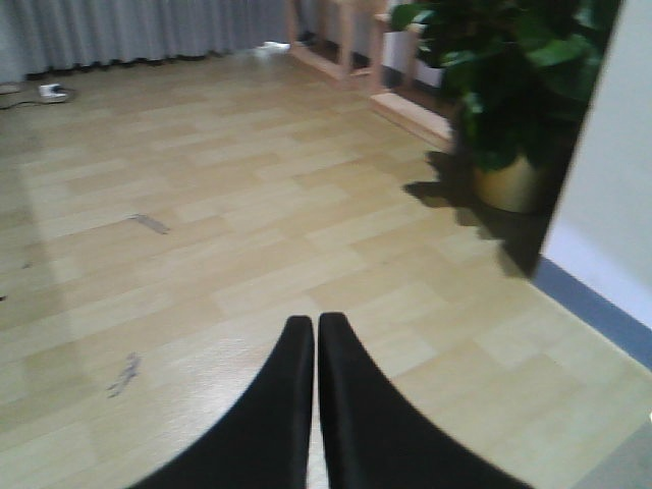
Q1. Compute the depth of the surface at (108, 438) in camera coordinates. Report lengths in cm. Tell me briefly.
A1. The surface at (108, 438) lies at roughly 104.0cm from the camera.

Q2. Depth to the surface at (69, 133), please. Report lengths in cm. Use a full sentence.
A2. Seen from the camera, the surface at (69, 133) lies at a depth of 221.3cm.

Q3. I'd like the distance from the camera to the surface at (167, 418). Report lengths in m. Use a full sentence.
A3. Looking through the camera, the surface at (167, 418) is about 1.077m away.

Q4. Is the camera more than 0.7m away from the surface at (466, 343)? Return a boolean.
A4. True

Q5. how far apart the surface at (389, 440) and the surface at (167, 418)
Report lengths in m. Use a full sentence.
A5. The real-world distance between the surface at (389, 440) and the surface at (167, 418) is approximately 1.114m.

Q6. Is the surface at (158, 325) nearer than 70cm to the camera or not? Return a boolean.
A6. False

